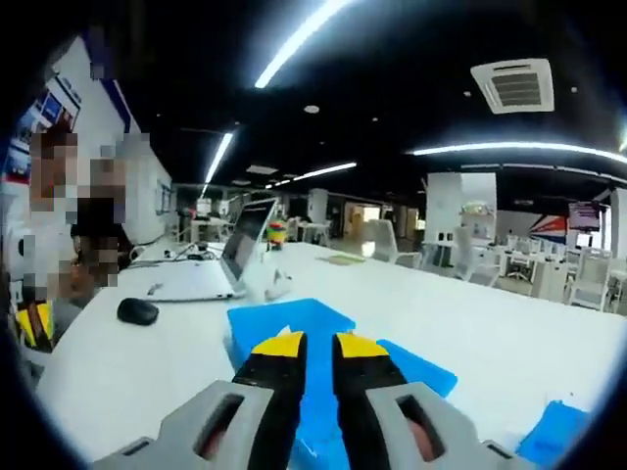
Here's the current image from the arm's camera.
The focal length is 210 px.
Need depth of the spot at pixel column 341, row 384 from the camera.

Roughly 6.6 cm.

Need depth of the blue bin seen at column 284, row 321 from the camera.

Roughly 33.7 cm.

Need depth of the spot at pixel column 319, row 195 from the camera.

Roughly 494.2 cm.

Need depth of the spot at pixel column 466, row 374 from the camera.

Roughly 19.5 cm.

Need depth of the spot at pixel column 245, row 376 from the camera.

Roughly 6.1 cm.

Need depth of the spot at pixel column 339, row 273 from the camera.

Roughly 79.0 cm.

